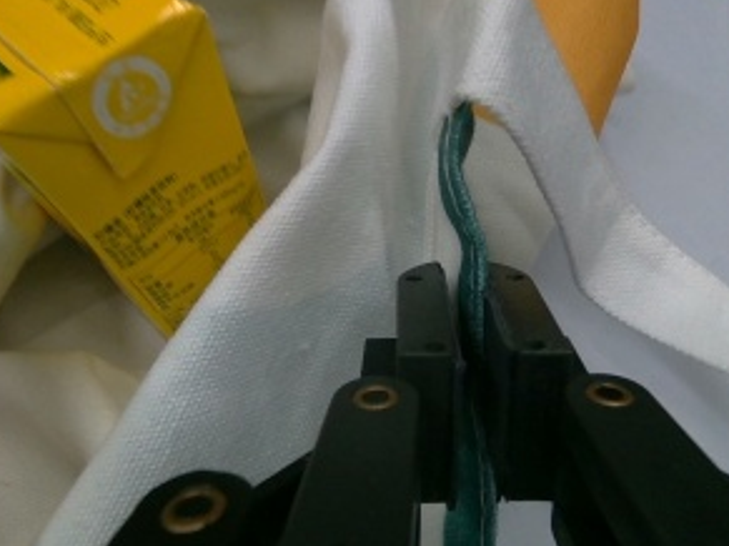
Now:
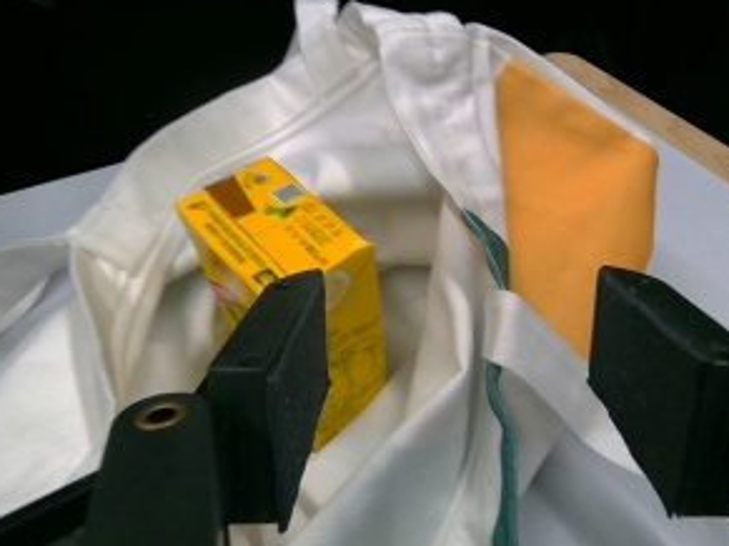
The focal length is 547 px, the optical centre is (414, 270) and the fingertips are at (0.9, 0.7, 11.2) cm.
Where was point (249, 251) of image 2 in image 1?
out of view
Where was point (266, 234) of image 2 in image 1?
out of view
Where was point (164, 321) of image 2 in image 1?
out of view
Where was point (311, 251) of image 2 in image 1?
[80, 22]
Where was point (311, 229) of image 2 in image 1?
out of view
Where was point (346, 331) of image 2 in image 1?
[192, 180]
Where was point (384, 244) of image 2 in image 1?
[265, 65]
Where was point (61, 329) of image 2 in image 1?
out of view
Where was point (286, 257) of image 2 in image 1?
[30, 35]
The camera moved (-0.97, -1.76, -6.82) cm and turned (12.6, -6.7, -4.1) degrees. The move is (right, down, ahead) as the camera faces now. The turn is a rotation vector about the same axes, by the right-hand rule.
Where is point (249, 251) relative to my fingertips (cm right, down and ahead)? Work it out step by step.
Same point in image 1: out of view, so can't triangulate
Depth ≈ 17.1 cm
Right of the camera = (x - centre x) * depth / focal length = (249 - 414) * 17.1 / 547 = -5.2 cm
Down from the camera = (y - centre y) * depth / focal length = (251 - 270) * 17.1 / 547 = -0.6 cm
From the fingertips = (right, down, depth) - fingertips = (-5.2, -0.6, 17.1) - (0.9, 0.7, 11.2) = (-6.1, -1.3, 5.9) cm
Would closing now pinch that exact spot? no
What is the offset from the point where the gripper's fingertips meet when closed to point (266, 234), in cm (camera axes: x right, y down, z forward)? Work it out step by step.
Same point in image 1: out of view, so can't triangulate
Depth ≈ 17.5 cm
Right of the camera = (x - centre x) * depth / focal length = (266 - 414) * 17.5 / 547 = -4.7 cm
Down from the camera = (y - centre y) * depth / focal length = (234 - 270) * 17.5 / 547 = -1.2 cm
From the fingertips = (right, down, depth) - fingertips = (-4.7, -1.2, 17.5) - (0.9, 0.7, 11.2) = (-5.6, -1.9, 6.3) cm
Would closing now pinch that exact spot? no
